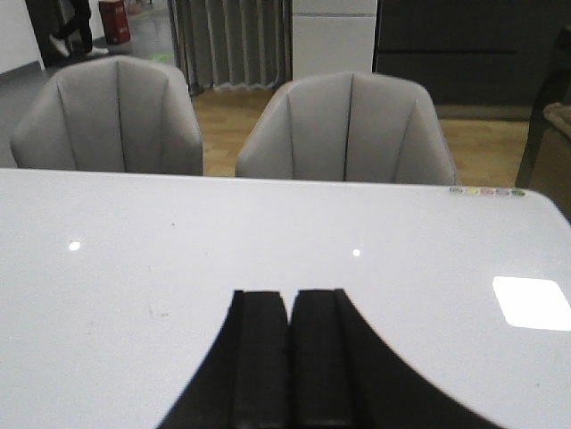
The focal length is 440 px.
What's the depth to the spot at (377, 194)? 84.0 centimetres.
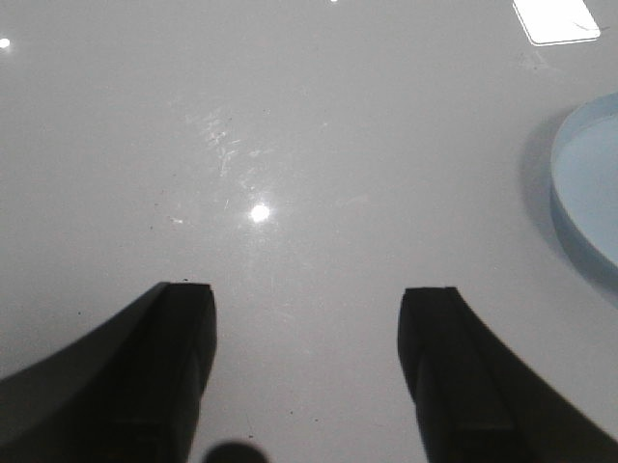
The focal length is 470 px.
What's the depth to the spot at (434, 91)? 42.3 centimetres.
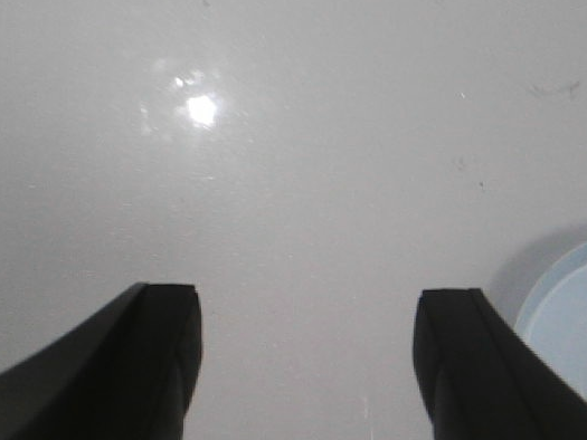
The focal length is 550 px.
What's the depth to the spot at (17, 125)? 39.0 centimetres.
